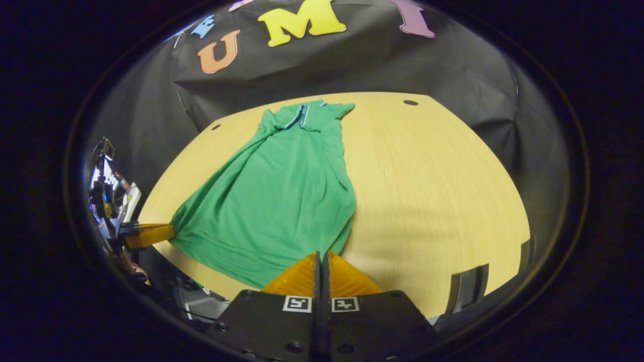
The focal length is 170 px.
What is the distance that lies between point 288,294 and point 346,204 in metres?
0.154

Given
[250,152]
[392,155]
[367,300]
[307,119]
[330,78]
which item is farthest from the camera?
[330,78]

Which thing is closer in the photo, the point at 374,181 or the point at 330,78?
the point at 374,181

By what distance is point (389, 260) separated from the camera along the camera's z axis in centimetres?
15.6

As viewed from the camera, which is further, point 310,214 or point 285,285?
point 310,214

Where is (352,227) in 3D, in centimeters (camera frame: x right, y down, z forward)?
(3.7, 6.0, 19.5)

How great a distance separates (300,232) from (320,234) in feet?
0.085

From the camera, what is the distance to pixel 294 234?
0.198 m

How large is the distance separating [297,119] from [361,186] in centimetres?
29.5

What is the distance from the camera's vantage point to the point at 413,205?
0.196 meters

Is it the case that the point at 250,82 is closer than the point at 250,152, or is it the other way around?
the point at 250,152

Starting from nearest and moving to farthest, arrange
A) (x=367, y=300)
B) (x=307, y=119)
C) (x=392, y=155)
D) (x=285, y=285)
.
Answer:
(x=367, y=300) < (x=285, y=285) < (x=392, y=155) < (x=307, y=119)

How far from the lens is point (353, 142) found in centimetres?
31.2

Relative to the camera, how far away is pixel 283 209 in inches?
8.94

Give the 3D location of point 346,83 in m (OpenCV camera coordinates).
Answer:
(0.099, -0.493, 0.550)

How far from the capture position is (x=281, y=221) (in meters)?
0.214

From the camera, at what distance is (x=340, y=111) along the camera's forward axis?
15.91 inches

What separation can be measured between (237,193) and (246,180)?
36 mm

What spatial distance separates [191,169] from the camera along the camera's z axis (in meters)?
0.380

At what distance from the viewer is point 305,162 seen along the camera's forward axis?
0.937 feet

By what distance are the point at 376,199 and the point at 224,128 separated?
663 millimetres

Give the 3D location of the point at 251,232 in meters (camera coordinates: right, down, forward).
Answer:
(-0.103, 0.076, 0.207)

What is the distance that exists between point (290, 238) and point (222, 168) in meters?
0.242
